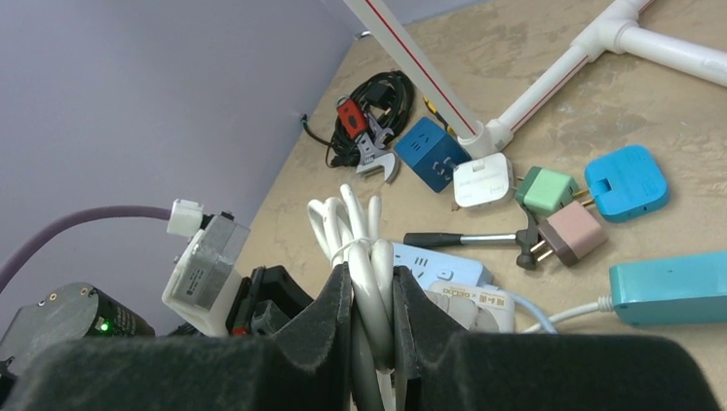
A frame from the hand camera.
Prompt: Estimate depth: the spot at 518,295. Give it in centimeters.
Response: 38.6 cm

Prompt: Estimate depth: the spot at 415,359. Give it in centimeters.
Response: 6.8 cm

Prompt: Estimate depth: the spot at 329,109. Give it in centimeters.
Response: 83.3 cm

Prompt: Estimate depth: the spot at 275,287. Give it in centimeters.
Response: 29.1 cm

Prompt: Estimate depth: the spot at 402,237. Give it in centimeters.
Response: 52.8 cm

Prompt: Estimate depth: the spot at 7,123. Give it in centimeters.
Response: 59.1 cm

